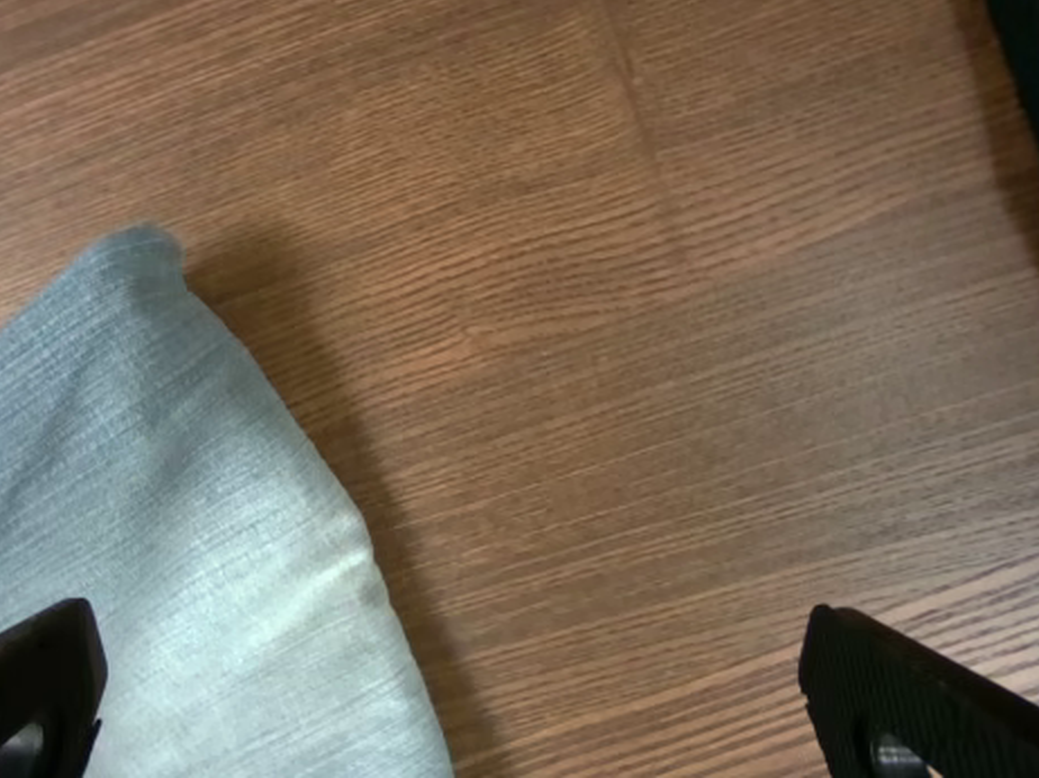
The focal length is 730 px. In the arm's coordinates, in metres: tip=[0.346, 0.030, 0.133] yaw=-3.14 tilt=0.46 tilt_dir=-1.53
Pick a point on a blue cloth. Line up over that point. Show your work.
Blue cloth: at (102, 473)
Going straight down, the gripper lands at: (478, 491)
Offset right in the image ≈ -0.102 m
Offset up in the image ≈ 0.009 m
Image right, in the arm's axes = (cos(yaw), sin(yaw)) = (cos(-3.14), sin(-3.14)) = (-1.000, -0.002)
Image up, in the arm's axes = (-sin(yaw), cos(yaw)) = (0.002, -1.000)
Move = offset right * image right + offset up * image up = -0.102 * (-1.000, -0.002) + 0.009 * (0.002, -1.000) = (0.102, -0.009) m
Goal = tip + move = (0.346, 0.030) + (0.102, -0.009) = (0.448, 0.021) m
Distance to move = sqrt(0.102^2 + (-0.009)^2) = 0.102 m
Lined up to begin with (within 0.02 m)? 0.102 >= 0.02, so no
